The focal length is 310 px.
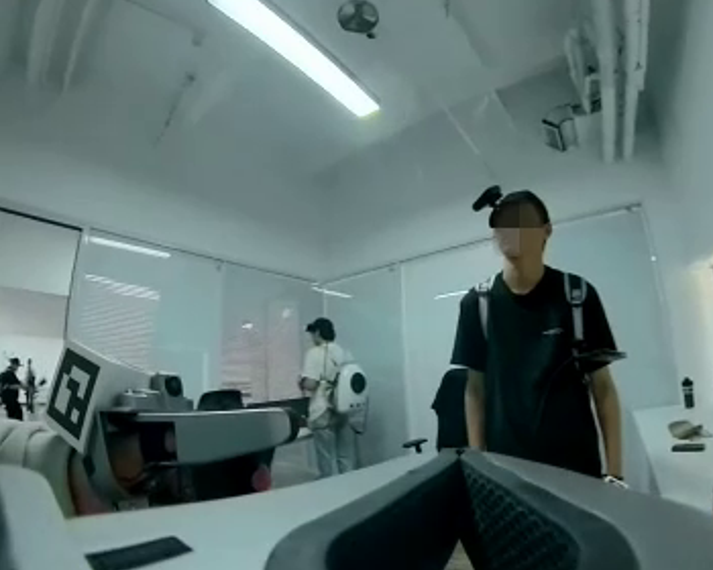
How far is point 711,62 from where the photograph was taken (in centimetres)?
58.6

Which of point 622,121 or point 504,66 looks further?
point 504,66

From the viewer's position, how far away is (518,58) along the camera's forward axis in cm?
198.7

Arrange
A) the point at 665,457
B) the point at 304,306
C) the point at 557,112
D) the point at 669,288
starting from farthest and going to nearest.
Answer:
the point at 304,306 → the point at 557,112 → the point at 669,288 → the point at 665,457

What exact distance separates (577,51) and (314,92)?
209.3cm

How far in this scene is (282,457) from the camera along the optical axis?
285.8 cm

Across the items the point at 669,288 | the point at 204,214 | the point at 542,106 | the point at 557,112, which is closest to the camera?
the point at 669,288

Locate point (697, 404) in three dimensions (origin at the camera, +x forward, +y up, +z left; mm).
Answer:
(1101, -793, -2144)

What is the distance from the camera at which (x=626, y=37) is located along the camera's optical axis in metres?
0.931

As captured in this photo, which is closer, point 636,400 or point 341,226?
point 636,400

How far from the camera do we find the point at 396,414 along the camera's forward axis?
283.5cm

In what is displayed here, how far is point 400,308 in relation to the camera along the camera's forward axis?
118.31 inches

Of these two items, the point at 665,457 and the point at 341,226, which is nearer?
the point at 665,457

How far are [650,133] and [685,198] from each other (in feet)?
2.475

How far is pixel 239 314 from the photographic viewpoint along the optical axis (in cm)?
300.2

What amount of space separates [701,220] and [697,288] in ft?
1.811

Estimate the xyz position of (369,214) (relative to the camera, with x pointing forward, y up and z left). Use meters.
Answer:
(3.457, 0.779, -0.128)

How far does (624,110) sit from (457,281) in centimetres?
190.0

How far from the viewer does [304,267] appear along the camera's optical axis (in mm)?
3613

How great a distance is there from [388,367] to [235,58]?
2.962 metres

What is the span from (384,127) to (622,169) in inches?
89.70

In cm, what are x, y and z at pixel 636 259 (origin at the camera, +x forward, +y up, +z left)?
(162.6, 22.6, -199.4)

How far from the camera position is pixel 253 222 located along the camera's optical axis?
3.229 m
